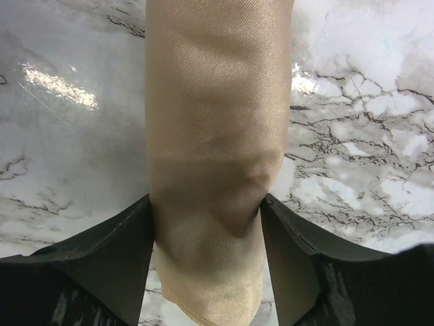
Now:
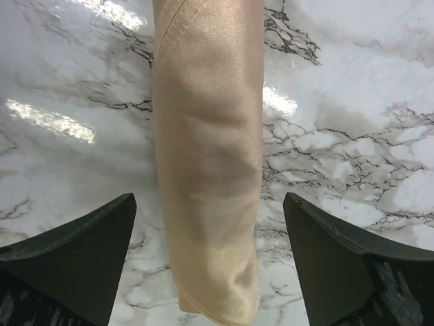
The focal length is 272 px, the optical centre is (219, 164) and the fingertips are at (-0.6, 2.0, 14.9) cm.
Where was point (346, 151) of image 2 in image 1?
[425, 121]
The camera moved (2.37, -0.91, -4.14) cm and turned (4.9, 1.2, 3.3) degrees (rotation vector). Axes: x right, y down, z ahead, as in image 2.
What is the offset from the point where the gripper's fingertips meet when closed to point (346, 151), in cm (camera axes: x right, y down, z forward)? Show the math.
In image 1: (425, 121)
Lens distortion: small
With the camera's turn undone = (425, 121) rotated by (-4.9, -1.2, -3.3) degrees = (412, 134)
Parallax in x = 412 - 346 = 66 px
Pixels from centre = 412 - 219 = 193 px
Depth = (focal length * move right - pixels from centre * move ahead) / parallax = (272 * 2.37 - 193 * (-4.14)) / 66 = (644.64 - (-799.02)) / 66 = 1443.66 / 66 = 21.9 cm
Right of the camera = (x - centre x) * depth / focal length = (346 - 219) * 21.9 / 272 = 10.2 cm
Down from the camera = (y - centre y) * depth / focal length = (151 - 164) * 21.9 / 272 = -1.0 cm
Offset = (right, down, depth) - fingertips = (10.2, -1.0, 21.9) - (-0.6, 2.0, 14.9) = (10.8, -3.0, 7.0) cm
Would closing now pinch that exact spot? no
